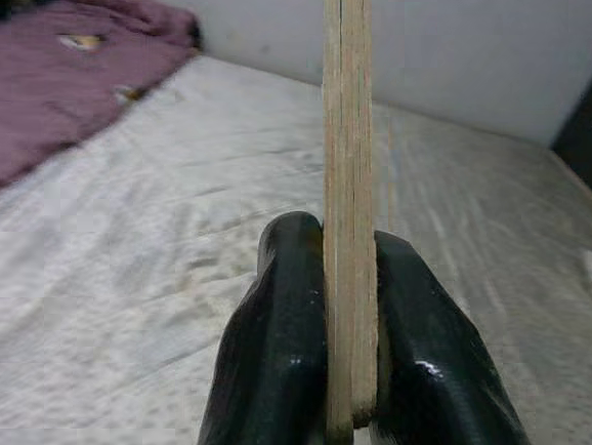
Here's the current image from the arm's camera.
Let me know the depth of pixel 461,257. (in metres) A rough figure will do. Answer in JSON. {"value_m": 0.76}
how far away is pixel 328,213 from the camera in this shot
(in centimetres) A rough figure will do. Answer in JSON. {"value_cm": 7}
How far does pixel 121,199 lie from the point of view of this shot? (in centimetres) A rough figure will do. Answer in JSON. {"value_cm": 68}
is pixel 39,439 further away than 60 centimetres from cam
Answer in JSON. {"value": false}
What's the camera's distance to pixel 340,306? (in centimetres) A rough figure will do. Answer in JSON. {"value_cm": 7}
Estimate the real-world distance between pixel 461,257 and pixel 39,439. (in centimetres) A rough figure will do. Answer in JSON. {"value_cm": 67}
